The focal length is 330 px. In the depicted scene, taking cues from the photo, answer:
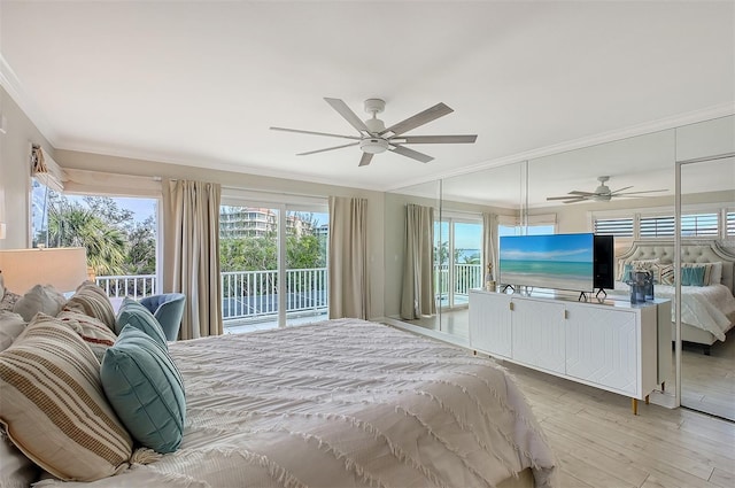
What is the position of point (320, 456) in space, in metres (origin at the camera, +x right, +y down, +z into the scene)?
(-0.16, 0.72, 1.13)

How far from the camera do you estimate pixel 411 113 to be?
284 centimetres

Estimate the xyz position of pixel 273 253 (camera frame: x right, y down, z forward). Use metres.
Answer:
(-1.49, 0.15, 5.32)

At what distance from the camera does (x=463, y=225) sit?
188 inches

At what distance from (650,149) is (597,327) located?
5.55 feet

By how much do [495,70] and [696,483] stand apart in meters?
2.77

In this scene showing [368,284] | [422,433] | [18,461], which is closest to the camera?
[18,461]

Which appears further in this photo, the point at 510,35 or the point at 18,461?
the point at 510,35

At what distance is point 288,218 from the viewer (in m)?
5.38

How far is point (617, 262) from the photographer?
3.16 m

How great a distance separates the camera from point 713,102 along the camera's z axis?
258cm

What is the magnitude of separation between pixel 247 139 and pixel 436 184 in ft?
9.37

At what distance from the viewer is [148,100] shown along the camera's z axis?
2.66m

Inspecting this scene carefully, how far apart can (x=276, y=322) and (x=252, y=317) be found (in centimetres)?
41

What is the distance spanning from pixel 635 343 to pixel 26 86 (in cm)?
509

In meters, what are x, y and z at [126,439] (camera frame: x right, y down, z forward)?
(-0.75, 0.61, 1.04)

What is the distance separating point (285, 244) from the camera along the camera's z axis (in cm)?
534

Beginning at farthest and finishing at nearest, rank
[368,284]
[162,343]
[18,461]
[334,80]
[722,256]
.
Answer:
[368,284], [722,256], [334,80], [162,343], [18,461]

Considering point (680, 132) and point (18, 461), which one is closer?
point (18, 461)

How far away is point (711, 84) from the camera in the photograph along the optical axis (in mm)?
2314

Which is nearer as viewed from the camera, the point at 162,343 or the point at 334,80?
the point at 162,343

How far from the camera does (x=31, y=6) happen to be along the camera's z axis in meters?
1.65

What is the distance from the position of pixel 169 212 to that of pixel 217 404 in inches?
140
